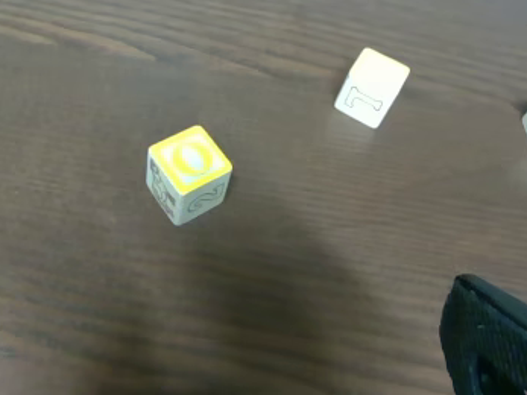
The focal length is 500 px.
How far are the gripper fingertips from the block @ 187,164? 13.3 centimetres
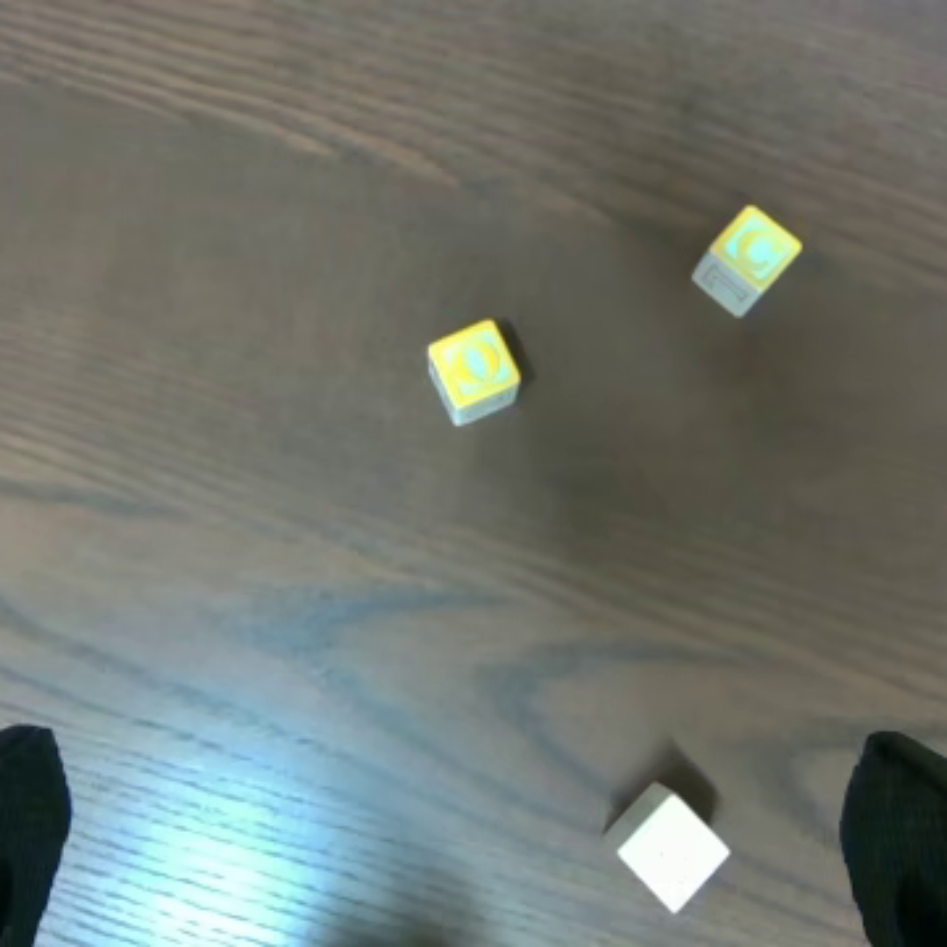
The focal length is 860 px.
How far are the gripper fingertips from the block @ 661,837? 25.1 centimetres
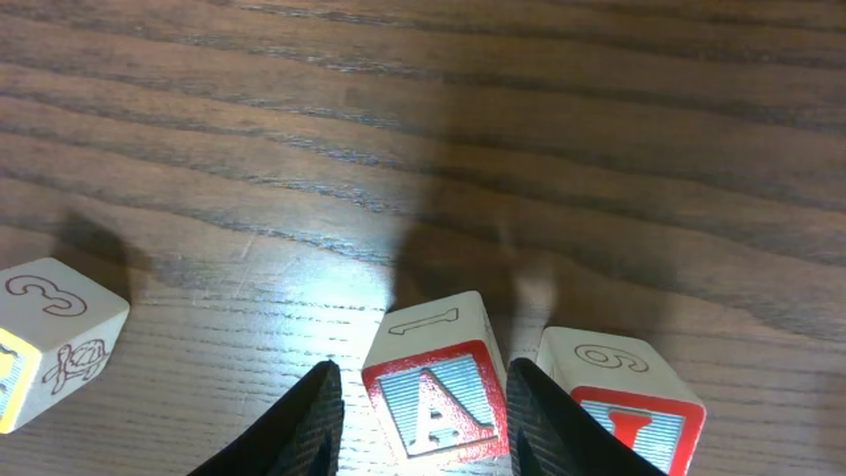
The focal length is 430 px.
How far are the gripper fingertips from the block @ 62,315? 9.8 centimetres
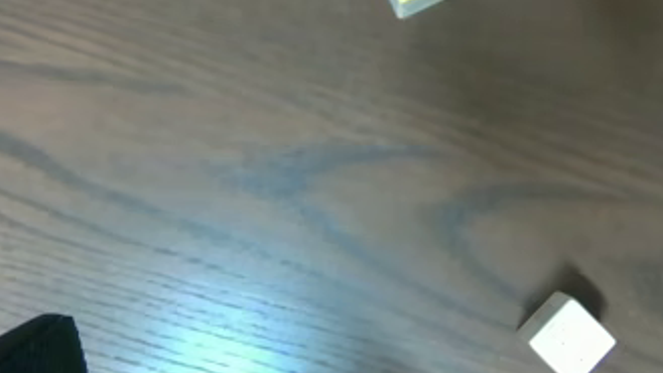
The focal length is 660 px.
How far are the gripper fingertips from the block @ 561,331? 24.2 centimetres
